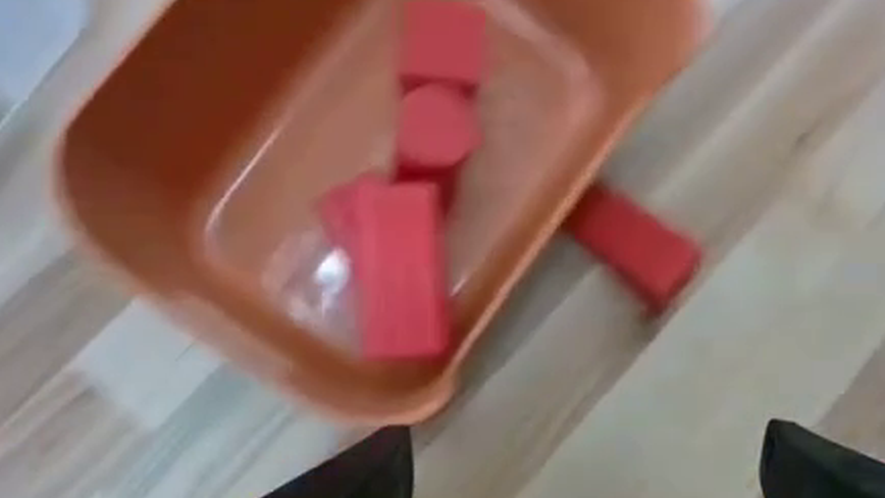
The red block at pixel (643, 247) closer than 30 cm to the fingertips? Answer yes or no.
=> yes
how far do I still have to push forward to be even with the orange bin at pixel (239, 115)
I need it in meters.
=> 0.187 m
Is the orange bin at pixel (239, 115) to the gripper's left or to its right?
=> left
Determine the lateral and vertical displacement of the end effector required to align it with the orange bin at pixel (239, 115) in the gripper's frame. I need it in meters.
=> left: 0.127 m; up: 0.052 m
